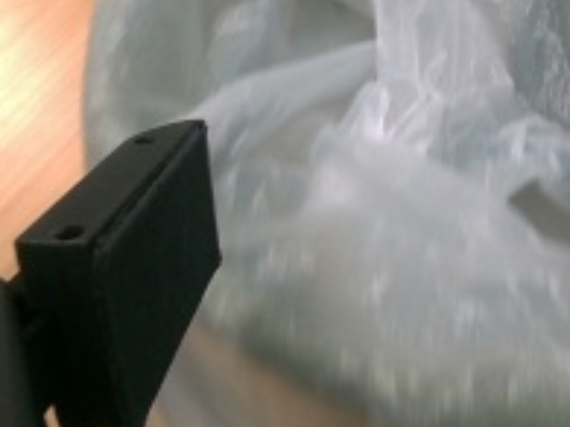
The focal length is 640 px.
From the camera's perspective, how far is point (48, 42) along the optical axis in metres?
0.485

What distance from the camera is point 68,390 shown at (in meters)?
0.084

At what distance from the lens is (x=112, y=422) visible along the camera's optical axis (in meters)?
0.084

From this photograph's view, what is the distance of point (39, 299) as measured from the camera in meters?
0.081

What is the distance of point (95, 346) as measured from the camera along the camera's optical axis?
81mm

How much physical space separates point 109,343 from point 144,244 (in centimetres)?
1.4

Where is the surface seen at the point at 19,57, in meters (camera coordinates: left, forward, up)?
(0.185, 0.483, 0.112)

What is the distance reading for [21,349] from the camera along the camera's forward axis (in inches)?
2.87

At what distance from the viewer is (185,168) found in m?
0.101

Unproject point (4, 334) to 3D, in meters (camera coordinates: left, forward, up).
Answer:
(0.029, 0.073, -0.013)

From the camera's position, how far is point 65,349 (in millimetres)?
83

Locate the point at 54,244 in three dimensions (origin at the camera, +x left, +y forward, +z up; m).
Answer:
(0.026, 0.078, -0.003)

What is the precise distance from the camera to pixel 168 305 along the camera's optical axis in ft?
0.315

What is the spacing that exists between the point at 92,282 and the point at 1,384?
0.015m
